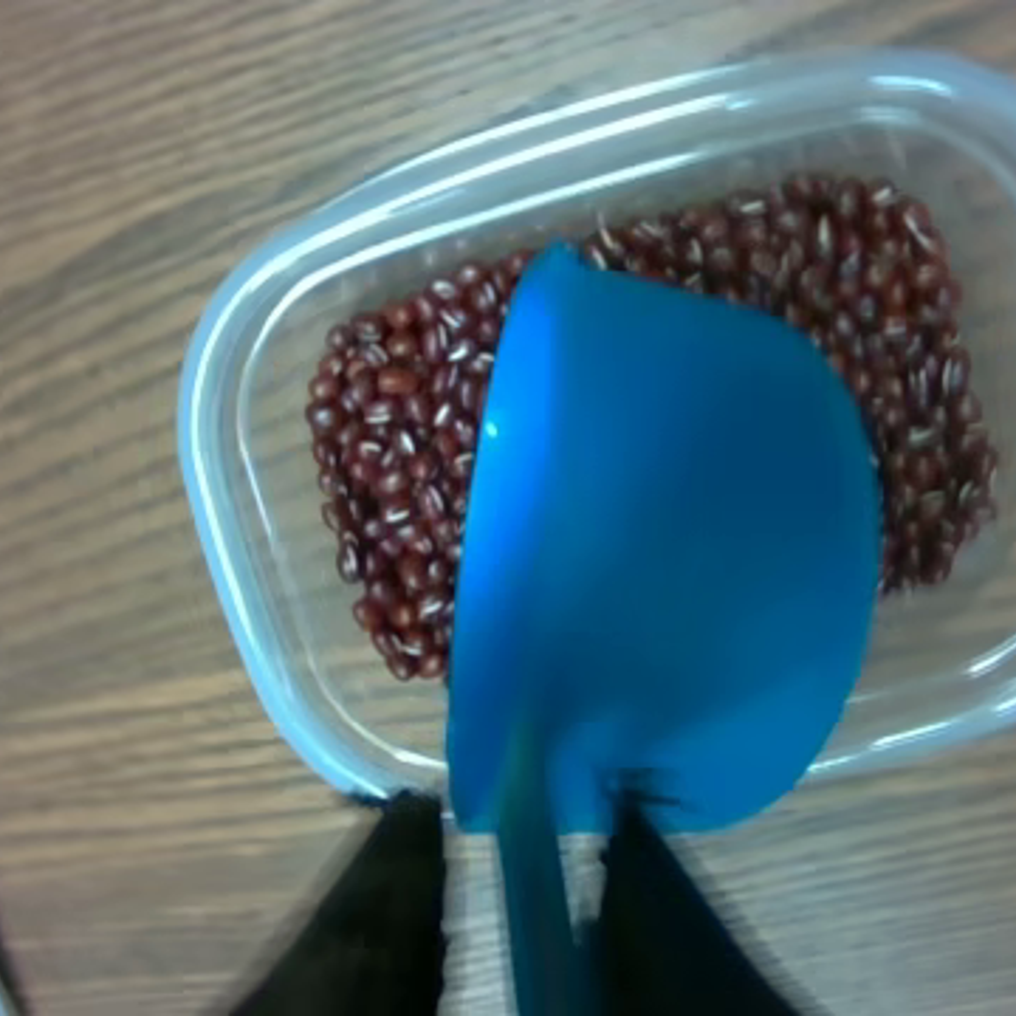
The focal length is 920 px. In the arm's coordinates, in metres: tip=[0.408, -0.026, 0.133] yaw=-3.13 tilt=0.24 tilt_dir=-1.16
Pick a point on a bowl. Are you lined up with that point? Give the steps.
Bowl: pixel (667, 125)
Spot straight below the gripper: (592, 528)
Gap right in the picture ≈ 0.013 m
Gap up in the picture ≈ 0.082 m
Picture right, in the arm's axes = (cos(yaw), sin(yaw)) = (cos(-3.13), sin(-3.13)) = (-1.000, -0.012)
Picture up, in the arm's axes = (-sin(yaw), cos(yaw)) = (0.012, -1.000)
Move = gap right × picture right + gap up × picture up = 0.013 × (-1.000, -0.012) + 0.082 × (0.012, -1.000) = (-0.012, -0.082) m
Target = tip + move = (0.408, -0.026) + (-0.012, -0.082) = (0.396, -0.108) m
Length of the move = √((-0.012)² + (-0.082)²) = 0.083 m
Lined up (within 0.02 m)? 0.083 ≥ 0.02, so no
